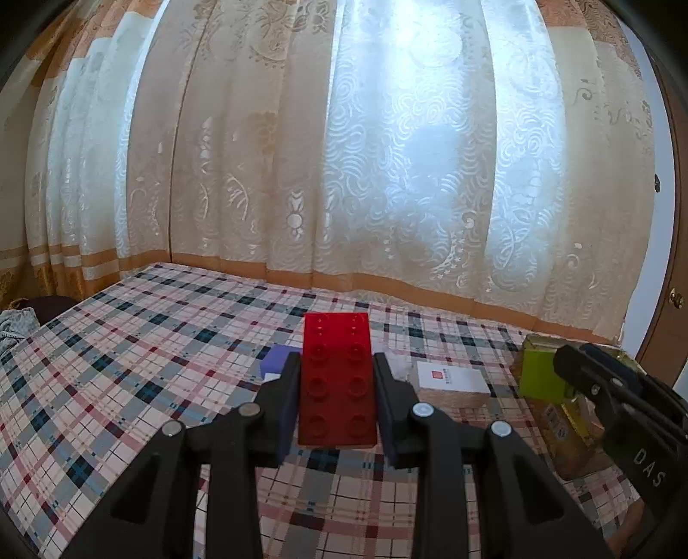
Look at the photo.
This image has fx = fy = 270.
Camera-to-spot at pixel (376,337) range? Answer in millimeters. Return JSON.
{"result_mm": 335}
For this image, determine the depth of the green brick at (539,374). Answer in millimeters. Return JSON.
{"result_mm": 122}
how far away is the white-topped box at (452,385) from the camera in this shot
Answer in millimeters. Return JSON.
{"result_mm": 222}
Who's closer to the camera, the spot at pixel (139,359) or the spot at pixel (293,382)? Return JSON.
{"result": "spot at pixel (293,382)"}
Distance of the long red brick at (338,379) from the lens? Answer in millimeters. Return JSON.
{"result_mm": 104}
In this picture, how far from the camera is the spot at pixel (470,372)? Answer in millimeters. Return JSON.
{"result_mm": 241}
